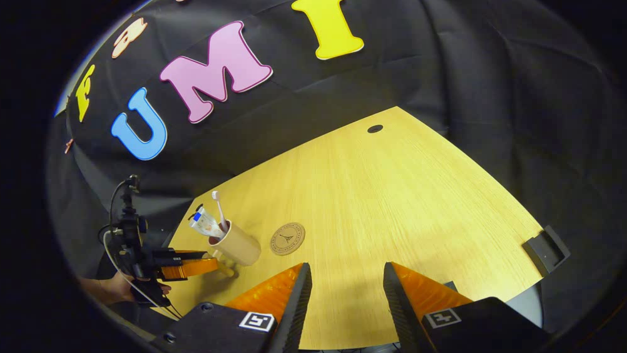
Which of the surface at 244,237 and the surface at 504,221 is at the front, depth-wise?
the surface at 504,221

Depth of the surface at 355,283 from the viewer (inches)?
approx. 9.8 inches

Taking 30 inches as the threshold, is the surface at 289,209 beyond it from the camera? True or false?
false

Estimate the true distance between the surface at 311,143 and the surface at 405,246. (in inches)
approx. 22.7 inches

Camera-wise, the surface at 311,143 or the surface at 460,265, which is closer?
the surface at 460,265

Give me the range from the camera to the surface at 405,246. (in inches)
approx. 10.2 inches

